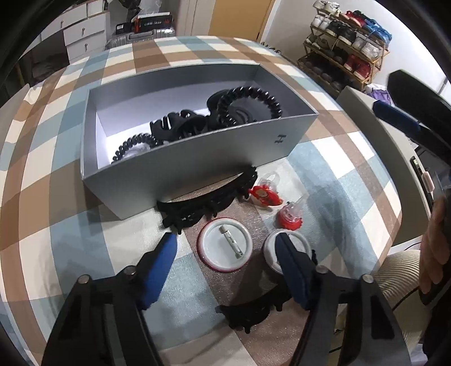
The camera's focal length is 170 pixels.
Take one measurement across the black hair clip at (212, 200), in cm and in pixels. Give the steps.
Actual span ≈ 7.6 cm
Opposite edges: (163, 219), (252, 186)
Span in pixels = √((252 - 163)² + (219 - 186)²) = 95 px
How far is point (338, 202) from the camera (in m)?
0.174
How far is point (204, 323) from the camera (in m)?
0.098
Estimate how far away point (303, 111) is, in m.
0.141
